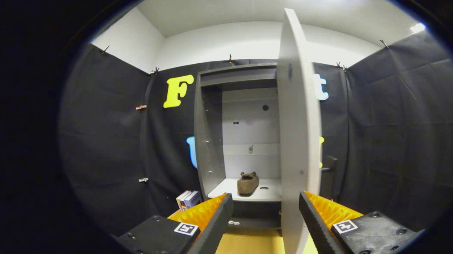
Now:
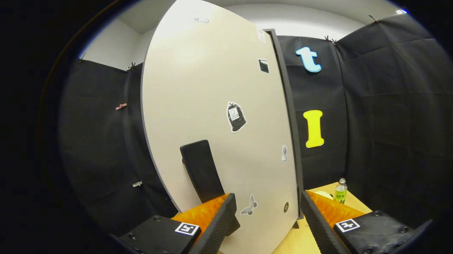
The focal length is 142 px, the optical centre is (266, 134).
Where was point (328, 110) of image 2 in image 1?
[330, 137]
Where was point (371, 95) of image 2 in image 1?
[372, 124]
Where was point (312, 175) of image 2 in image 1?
hidden
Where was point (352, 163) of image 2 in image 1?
[346, 188]
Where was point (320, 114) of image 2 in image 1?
[322, 141]
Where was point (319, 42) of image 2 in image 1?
[330, 68]
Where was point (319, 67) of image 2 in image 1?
[326, 95]
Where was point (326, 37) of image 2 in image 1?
[338, 64]
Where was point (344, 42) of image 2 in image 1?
[354, 69]
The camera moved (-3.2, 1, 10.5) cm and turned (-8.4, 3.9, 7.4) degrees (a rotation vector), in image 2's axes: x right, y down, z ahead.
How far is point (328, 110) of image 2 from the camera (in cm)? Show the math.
In image 1: (330, 137)
Lens distortion: too large to triangulate
Estimated depth ≈ 97.5 cm
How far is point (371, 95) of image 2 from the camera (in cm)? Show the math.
In image 1: (372, 124)
Lens distortion: too large to triangulate
Estimated depth ≈ 74.5 cm
